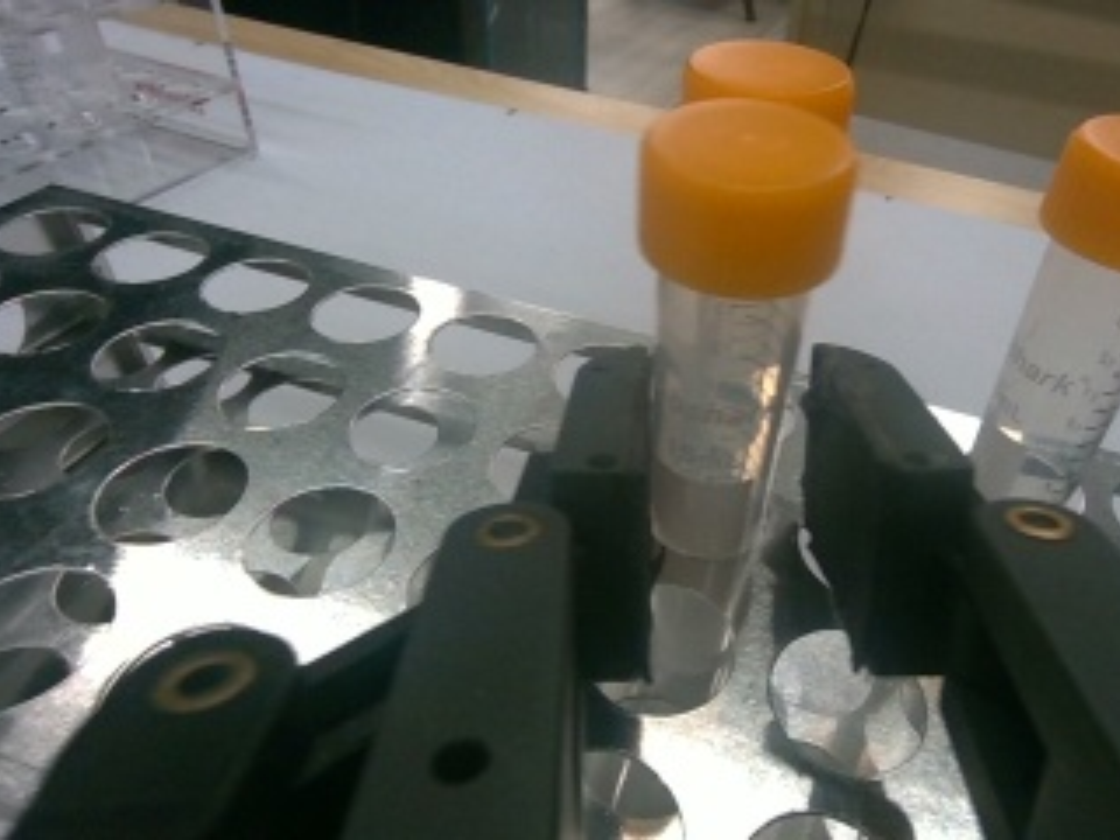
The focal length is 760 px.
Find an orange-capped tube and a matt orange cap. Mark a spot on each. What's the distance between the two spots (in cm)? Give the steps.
Orange-capped tube: pixel (743, 159), depth: about 6.1 cm
Matt orange cap: pixel (775, 71), depth: about 9.0 cm
Gap across the image: about 2.1 cm
Depth gap = 9.0 - 6.1 = 2.9 cm
Straight-line distance = sqrt(gap across the image^2 + depth gap^2) = sqrt(2.1^2 + 2.9^2) = 3.6 cm
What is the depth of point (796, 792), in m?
0.08
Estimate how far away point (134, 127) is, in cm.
30.7
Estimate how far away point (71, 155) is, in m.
0.29
